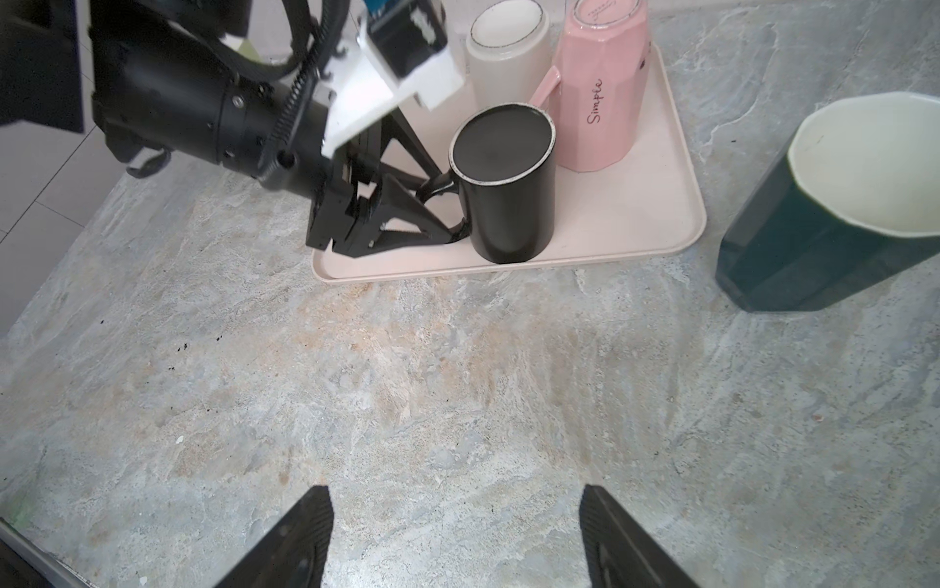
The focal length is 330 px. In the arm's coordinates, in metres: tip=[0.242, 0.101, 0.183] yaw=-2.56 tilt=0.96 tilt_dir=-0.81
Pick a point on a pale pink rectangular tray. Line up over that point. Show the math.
Pale pink rectangular tray: pixel (631, 209)
Going straight down, the gripper lands at: (514, 495)
Offset right in the image ≈ 0.129 m
Offset up in the image ≈ 0.227 m
Image right, in the arm's axes = (cos(yaw), sin(yaw)) = (cos(-2.56), sin(-2.56)) = (-0.836, -0.549)
Image up, in the arm's axes = (-sin(yaw), cos(yaw)) = (0.549, -0.836)
Move = offset right × image right + offset up × image up = 0.129 × (-0.836, -0.549) + 0.227 × (0.549, -0.836) = (0.017, -0.261) m
Target = tip + move = (0.242, 0.101) + (0.017, -0.261) = (0.259, -0.160) m
Distance to move = √(0.017² + (-0.261)²) = 0.262 m
Already lined up (within 0.02 m)? 0.262 ≥ 0.02, so no
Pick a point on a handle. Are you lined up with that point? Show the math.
Handle: pixel (553, 78)
Going straight down, the gripper lands at: (514, 495)
Offset right in the image ≈ 0.065 m
Offset up in the image ≈ 0.295 m
Image right, in the arm's axes = (cos(yaw), sin(yaw)) = (cos(-2.56), sin(-2.56)) = (-0.836, -0.549)
Image up, in the arm's axes = (-sin(yaw), cos(yaw)) = (0.549, -0.836)
Move = offset right × image right + offset up × image up = 0.065 × (-0.836, -0.549) + 0.295 × (0.549, -0.836) = (0.108, -0.282) m
Target = tip + move = (0.242, 0.101) + (0.108, -0.282) = (0.350, -0.181) m
Distance to move = √(0.108² + (-0.282)²) = 0.302 m
Lined up (within 0.02 m)? 0.302 ≥ 0.02, so no
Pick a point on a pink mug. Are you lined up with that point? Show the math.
Pink mug: pixel (592, 86)
Going straight down, the gripper lands at: (514, 495)
Offset right in the image ≈ 0.094 m
Offset up in the image ≈ 0.279 m
Image right, in the arm's axes = (cos(yaw), sin(yaw)) = (cos(-2.56), sin(-2.56)) = (-0.836, -0.549)
Image up, in the arm's axes = (-sin(yaw), cos(yaw)) = (0.549, -0.836)
Move = offset right × image right + offset up × image up = 0.094 × (-0.836, -0.549) + 0.279 × (0.549, -0.836) = (0.075, -0.285) m
Target = tip + move = (0.242, 0.101) + (0.075, -0.285) = (0.317, -0.184) m
Distance to move = √(0.075² + (-0.285)²) = 0.295 m
Lined up (within 0.02 m)? 0.295 ≥ 0.02, so no
